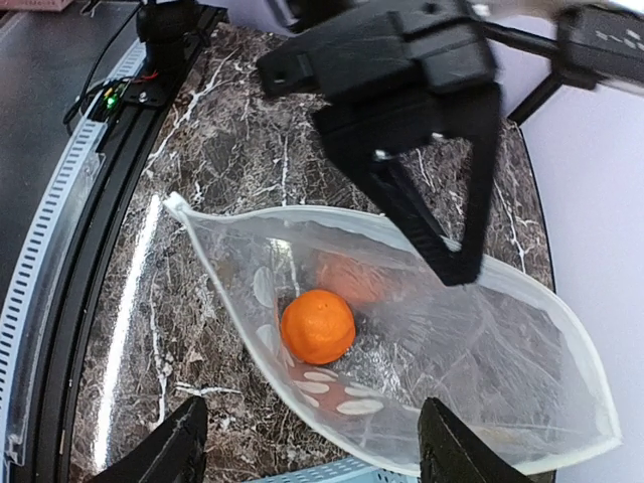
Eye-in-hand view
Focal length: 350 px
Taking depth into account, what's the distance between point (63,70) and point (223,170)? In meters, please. 0.362 m.
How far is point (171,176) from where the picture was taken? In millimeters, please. 415 mm.
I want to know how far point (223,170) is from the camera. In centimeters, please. 43.9 cm.
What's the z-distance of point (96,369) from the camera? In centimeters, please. 30.7 cm.
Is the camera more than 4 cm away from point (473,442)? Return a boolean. True
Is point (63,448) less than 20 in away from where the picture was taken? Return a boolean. True
